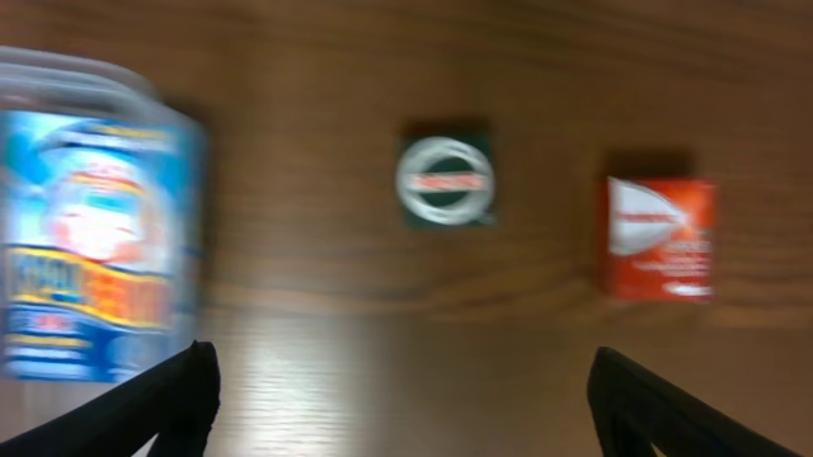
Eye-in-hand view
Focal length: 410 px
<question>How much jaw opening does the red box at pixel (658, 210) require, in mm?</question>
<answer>70 millimeters</answer>
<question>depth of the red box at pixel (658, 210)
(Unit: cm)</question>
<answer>28.1 centimeters</answer>
